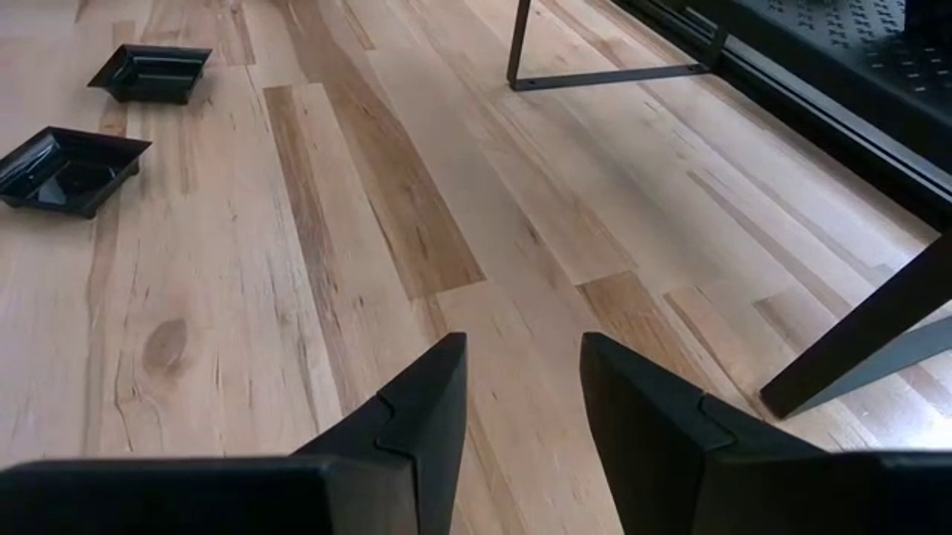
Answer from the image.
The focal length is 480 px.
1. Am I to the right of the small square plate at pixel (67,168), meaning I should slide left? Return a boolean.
True
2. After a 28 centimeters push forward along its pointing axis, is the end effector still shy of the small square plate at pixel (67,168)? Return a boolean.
False
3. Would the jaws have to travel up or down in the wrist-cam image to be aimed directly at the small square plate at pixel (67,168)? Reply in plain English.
Aiming the end effector at the small square plate at pixel (67,168) requires, in the camera image, a move up.
